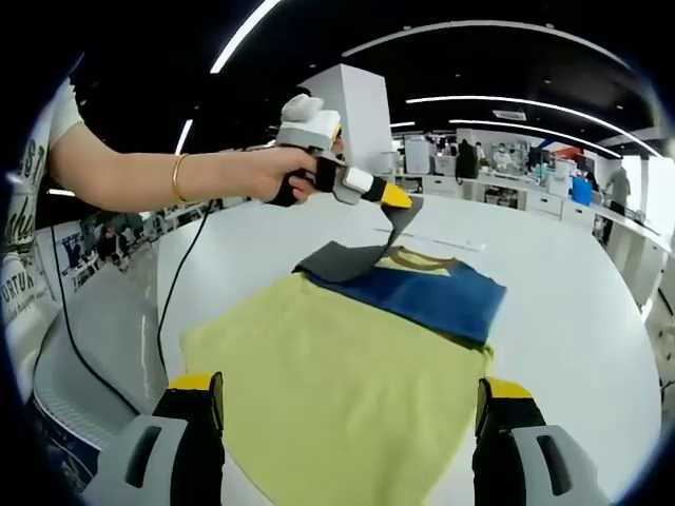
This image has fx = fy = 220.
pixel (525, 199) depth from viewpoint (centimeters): 152
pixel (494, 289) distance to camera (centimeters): 29
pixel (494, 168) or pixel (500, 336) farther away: pixel (494, 168)
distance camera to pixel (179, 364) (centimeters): 22
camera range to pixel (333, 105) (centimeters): 228
